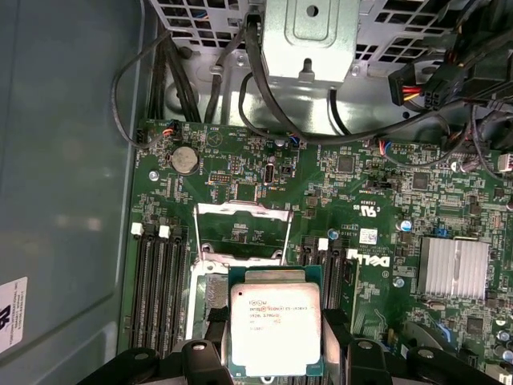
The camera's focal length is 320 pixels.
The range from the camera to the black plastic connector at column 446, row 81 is 15.2 centimetres.
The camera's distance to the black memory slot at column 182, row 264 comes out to 24.3 centimetres.
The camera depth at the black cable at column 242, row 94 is 21.2 centimetres.
